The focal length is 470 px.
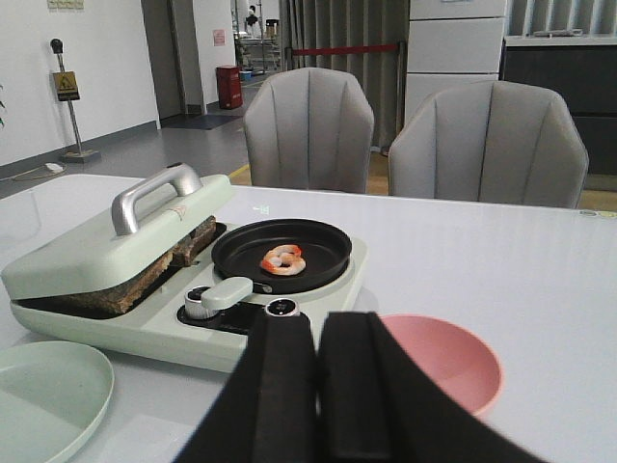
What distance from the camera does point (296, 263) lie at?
1.791 feet

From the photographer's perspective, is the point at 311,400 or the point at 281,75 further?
the point at 281,75

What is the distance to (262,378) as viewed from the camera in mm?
86

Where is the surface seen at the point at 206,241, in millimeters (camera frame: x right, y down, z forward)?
(-129, 28, 618)

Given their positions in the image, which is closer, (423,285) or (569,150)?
(423,285)

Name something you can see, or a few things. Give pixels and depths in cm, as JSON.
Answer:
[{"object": "black pan", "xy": [323, 246], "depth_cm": 60.1}]

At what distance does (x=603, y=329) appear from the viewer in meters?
0.520

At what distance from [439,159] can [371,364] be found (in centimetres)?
129.6

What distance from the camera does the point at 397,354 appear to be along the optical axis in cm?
9.1

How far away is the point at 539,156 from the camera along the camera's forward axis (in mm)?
1202

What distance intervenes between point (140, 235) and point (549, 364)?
42.0cm

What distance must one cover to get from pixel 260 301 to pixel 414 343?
15.5 centimetres

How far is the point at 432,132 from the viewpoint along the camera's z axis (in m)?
1.311

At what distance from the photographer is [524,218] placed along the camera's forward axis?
0.812 m

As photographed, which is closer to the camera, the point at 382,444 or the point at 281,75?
the point at 382,444

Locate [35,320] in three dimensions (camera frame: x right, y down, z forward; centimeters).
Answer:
(-27.8, 10.3, 49.1)

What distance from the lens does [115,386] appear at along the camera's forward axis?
0.459m

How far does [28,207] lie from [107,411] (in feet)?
2.188
